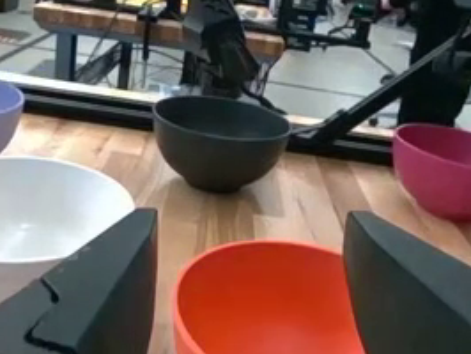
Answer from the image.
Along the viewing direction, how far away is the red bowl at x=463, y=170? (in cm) About 58.0 cm from the camera.
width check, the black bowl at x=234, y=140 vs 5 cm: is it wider Yes.
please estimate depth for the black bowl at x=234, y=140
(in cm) The black bowl at x=234, y=140 sits about 55.0 cm away.
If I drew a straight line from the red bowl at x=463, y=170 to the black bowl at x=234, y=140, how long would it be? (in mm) Approximately 237 mm.
